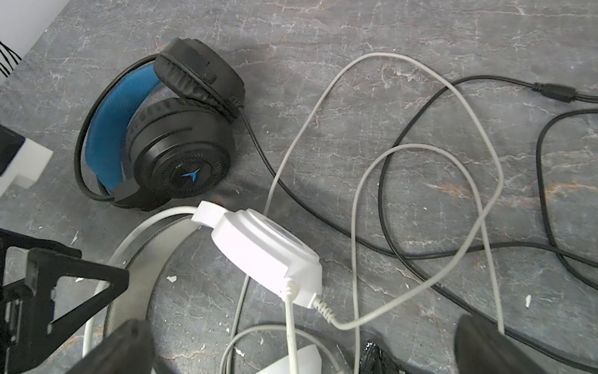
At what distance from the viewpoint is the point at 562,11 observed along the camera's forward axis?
32.0 centimetres

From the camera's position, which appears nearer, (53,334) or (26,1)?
(53,334)

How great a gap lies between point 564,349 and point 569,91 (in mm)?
201

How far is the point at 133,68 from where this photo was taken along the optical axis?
40.8 cm

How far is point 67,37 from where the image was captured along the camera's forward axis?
52.7 cm

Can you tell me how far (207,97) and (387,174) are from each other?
190 mm

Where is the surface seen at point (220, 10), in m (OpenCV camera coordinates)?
(-0.116, -0.243, 0.452)

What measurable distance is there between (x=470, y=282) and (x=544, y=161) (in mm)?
123

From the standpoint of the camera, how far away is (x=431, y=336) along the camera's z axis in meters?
0.28

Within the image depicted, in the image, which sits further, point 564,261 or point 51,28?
point 51,28

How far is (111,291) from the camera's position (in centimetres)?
27.2

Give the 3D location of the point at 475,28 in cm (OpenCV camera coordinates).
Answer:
(19.5, -16.5, 34.0)

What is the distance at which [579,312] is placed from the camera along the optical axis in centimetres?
25.4

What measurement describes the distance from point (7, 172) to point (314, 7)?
1.172ft

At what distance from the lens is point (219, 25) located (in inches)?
17.45

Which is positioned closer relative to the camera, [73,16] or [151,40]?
[151,40]

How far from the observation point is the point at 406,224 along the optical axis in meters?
0.30

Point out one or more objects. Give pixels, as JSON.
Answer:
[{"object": "black cable", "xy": [502, 80]}, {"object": "white cable", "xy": [381, 56]}]
